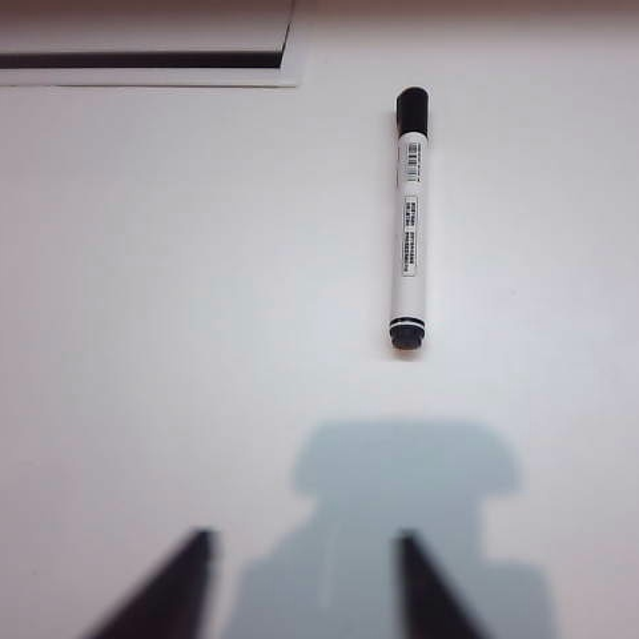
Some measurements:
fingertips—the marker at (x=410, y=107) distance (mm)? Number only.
262
